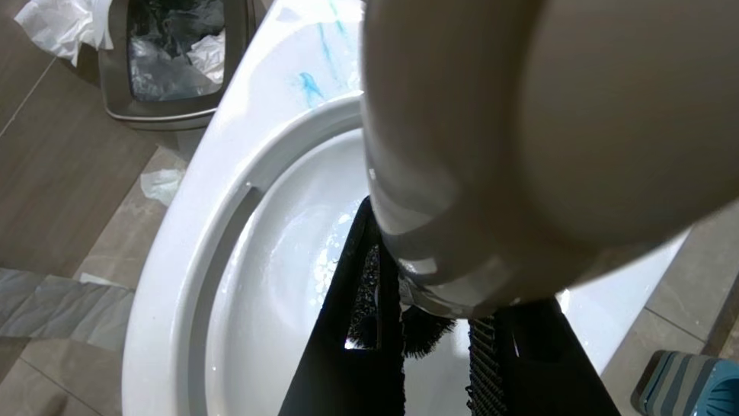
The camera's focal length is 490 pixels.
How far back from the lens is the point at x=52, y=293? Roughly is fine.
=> 0.63 metres.
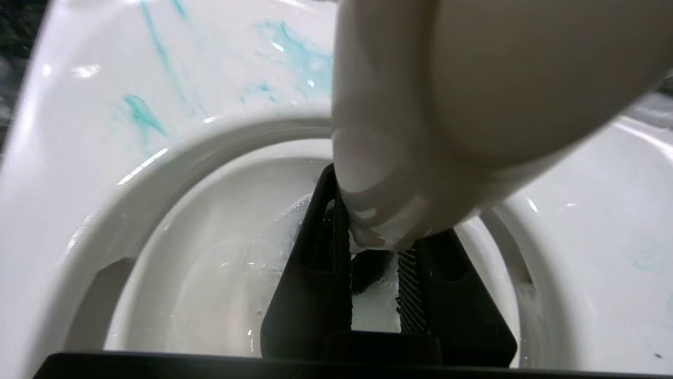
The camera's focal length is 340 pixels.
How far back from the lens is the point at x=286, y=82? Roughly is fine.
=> 0.17 metres.
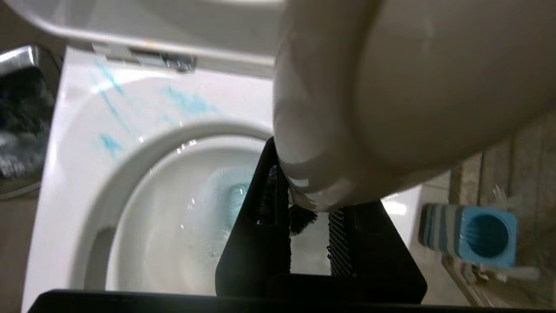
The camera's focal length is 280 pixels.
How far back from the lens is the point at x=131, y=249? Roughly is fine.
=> 0.35 metres.
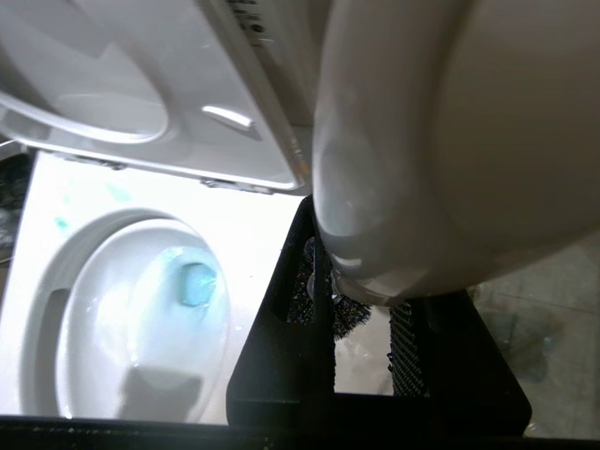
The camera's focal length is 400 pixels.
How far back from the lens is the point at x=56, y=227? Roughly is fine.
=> 0.57 metres.
